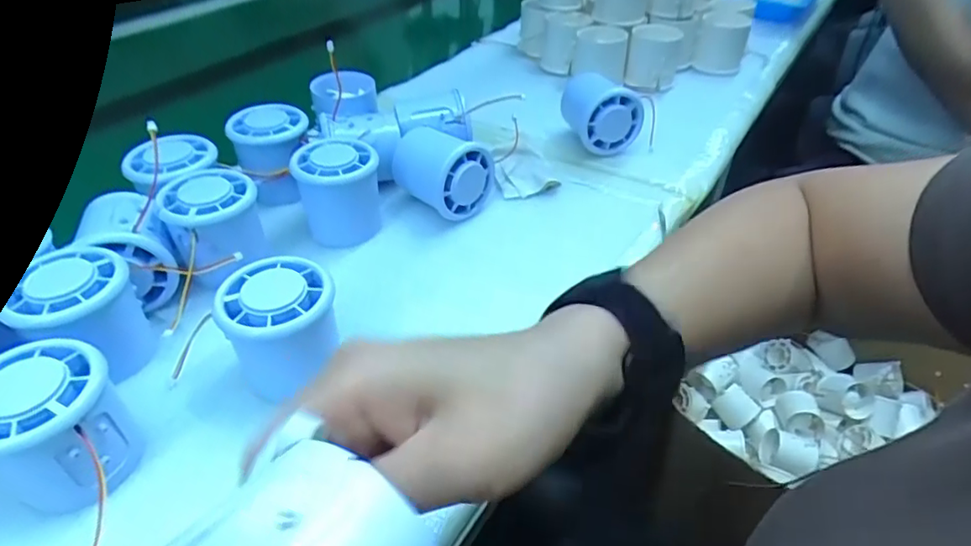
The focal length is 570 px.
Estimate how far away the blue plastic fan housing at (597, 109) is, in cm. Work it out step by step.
Edges: (597, 73), (597, 155)
Real size ≈ 7.1 cm
Size in pixels = 155 - 73 = 82 px
Distance = focal length × real size / size in pixels = 570 × 7.1 / 82 = 49.4 cm
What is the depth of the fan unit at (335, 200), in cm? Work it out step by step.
Edges: (335, 139), (335, 248)
Real size ≈ 7.5 cm
Size in pixels = 248 - 139 = 109 px
Distance = focal length × real size / size in pixels = 570 × 7.5 / 109 = 39.2 cm
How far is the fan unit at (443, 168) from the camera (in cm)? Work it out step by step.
Edges: (392, 157), (492, 190)
Real size ≈ 7.7 cm
Size in pixels = √((492 - 392)² + (190 - 157)²) = 105 px
Distance = focal length × real size / size in pixels = 570 × 7.7 / 105 = 41.8 cm
